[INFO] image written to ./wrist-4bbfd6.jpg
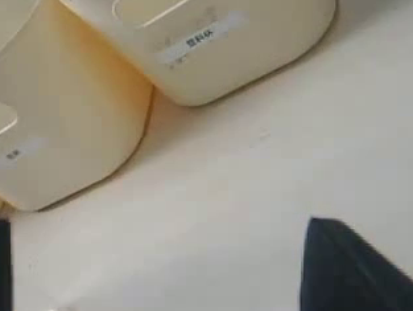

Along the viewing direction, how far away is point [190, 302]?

Depth: 39.1 centimetres.

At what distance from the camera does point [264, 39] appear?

Estimated at 45.6 centimetres.

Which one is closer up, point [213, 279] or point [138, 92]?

I'd say point [213, 279].

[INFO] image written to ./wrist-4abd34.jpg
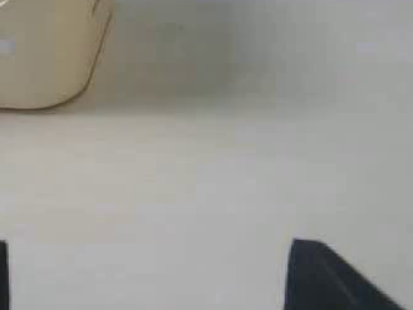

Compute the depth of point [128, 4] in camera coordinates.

Its depth is about 63.0 centimetres.

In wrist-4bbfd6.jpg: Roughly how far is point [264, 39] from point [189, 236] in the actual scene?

That's roughly 14.6 centimetres.

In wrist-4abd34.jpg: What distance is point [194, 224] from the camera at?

Point [194, 224] sits about 38.0 centimetres away.

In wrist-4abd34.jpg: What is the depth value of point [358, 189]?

About 41.3 centimetres.

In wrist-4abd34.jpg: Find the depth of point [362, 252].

About 36.9 centimetres from the camera.

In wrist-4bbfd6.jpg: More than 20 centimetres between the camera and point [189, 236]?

Yes.

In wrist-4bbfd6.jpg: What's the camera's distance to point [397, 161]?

36.0 centimetres from the camera.

